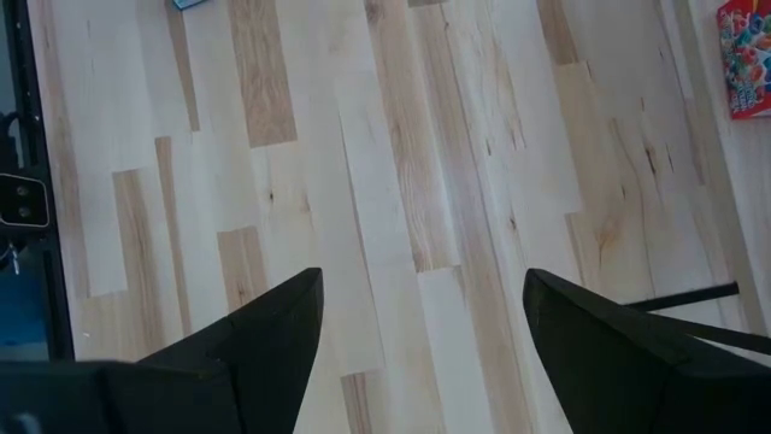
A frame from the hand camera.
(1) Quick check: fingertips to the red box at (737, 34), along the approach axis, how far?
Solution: 16.2 cm
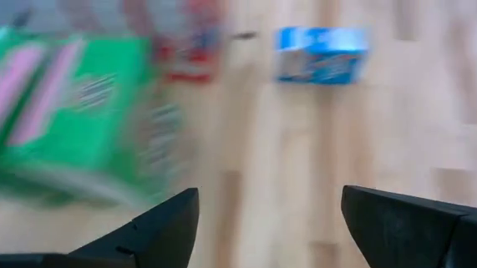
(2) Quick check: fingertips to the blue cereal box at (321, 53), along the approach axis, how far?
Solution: 30.5 cm
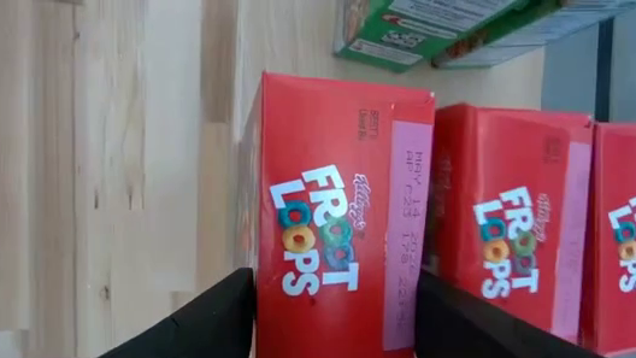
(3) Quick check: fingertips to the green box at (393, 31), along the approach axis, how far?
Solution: 9.8 cm
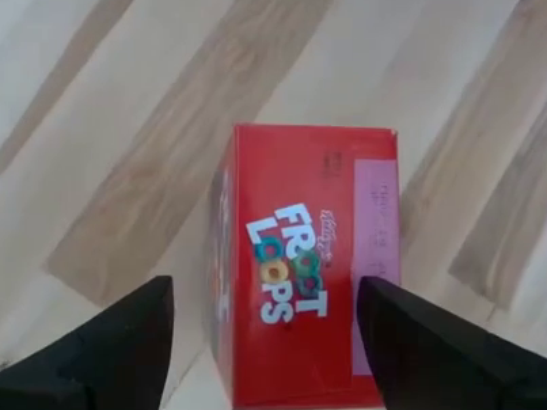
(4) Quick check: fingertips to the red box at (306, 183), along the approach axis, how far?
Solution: 1.2 cm
